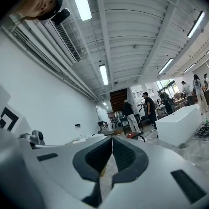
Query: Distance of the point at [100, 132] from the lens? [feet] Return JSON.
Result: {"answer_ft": 12}
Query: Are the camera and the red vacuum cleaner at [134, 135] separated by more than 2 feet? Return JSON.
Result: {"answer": true}
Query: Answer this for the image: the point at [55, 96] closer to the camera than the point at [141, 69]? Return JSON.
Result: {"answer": true}
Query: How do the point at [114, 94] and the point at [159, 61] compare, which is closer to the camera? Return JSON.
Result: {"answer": "point at [159, 61]"}
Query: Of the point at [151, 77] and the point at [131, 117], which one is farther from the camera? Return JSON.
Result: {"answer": "point at [151, 77]"}
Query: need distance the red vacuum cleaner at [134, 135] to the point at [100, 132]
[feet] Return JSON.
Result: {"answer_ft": 9}
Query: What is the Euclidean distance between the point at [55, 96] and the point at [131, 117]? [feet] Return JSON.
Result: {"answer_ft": 9}
